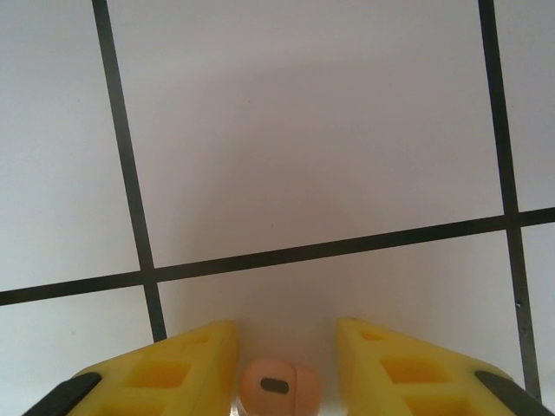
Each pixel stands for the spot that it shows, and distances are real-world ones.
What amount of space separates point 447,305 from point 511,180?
0.123 ft

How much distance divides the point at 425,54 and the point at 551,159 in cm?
4.3

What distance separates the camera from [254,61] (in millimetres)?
90

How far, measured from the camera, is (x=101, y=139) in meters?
0.092

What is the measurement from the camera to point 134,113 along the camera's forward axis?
9.2 cm

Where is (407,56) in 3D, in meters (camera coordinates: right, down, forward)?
(0.034, -0.041, 0.089)

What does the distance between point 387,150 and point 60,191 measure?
90 millimetres

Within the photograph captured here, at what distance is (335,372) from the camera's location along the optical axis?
0.095m

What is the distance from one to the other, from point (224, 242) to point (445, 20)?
82mm

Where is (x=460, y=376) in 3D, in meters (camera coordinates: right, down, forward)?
(0.033, 0.030, 0.061)

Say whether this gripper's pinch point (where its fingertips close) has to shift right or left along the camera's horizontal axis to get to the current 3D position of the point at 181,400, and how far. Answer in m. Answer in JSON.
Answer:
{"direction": "left", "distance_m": 0.018}

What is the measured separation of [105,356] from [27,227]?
4.2 centimetres

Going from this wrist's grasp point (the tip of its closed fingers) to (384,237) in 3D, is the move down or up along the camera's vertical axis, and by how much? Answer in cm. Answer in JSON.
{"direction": "up", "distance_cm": 2.7}

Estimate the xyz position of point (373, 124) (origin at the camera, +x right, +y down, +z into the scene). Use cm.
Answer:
(2.5, -2.3, 9.0)

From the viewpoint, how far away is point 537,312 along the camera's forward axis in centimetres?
9.2

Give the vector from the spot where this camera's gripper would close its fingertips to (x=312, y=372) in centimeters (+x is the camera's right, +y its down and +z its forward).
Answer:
(0.8, 1.0, 0.1)

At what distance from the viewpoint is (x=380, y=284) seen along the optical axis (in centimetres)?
9.3

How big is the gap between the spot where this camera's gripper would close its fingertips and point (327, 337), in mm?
12

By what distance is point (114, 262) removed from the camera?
0.310 feet

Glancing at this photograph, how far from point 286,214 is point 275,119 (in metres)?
0.025

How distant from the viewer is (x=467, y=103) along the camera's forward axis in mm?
89

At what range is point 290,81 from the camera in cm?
9.0
